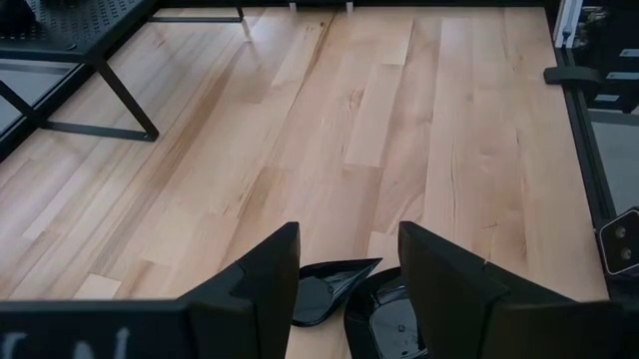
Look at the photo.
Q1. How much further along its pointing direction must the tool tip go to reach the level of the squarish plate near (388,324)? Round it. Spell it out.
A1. Ten centimetres

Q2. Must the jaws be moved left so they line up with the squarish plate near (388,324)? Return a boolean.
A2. False

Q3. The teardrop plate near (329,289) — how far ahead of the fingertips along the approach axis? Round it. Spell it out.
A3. Fourteen centimetres

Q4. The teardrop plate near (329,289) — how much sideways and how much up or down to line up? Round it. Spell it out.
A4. Left: zero centimetres and down: thirteen centimetres

